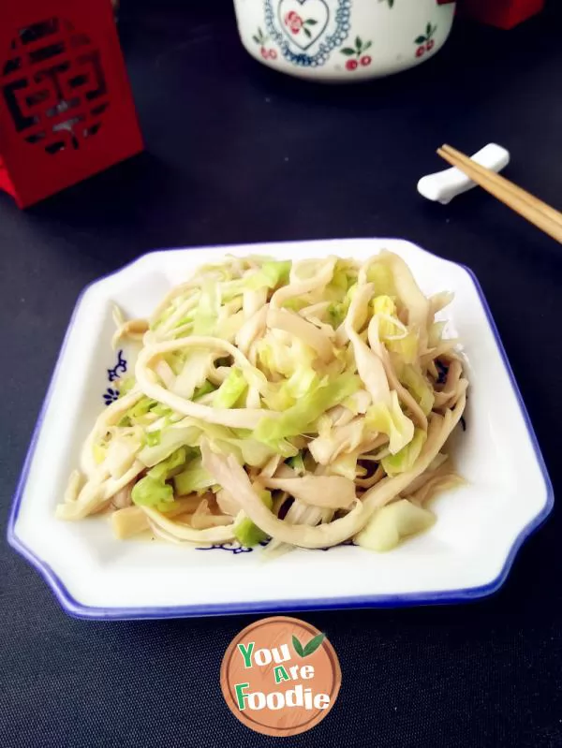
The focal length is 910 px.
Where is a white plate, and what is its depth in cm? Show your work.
Pixel: (301, 572)
Endpoints: (20, 486), (544, 467)
Apparent size = √((544 - 20)² + (486 - 467)²) = 524 px
Physical size ≈ 17.8 cm
Distance from the camera = focal length × physical size / apparent size = 910 × 17.8 / 524 = 30.9 cm
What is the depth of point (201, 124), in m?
0.60
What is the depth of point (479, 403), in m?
0.34
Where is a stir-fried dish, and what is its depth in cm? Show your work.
Pixel: (279, 409)
Endpoints: (71, 476), (459, 356)
Apparent size = √((459 - 71)² + (476 - 356)²) = 406 px
Physical size ≈ 14.6 cm
Distance from the camera = focal length × physical size / apparent size = 910 × 14.6 / 406 = 32.7 cm
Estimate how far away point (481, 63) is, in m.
0.65
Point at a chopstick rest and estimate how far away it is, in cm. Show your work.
Pixel: (460, 180)
Endpoints: (423, 196), (508, 151)
Apparent size = √((508 - 423)² + (196 - 151)²) = 96 px
Physical size ≈ 5.2 cm
Distance from the camera = focal length × physical size / apparent size = 910 × 5.2 / 96 = 49.3 cm
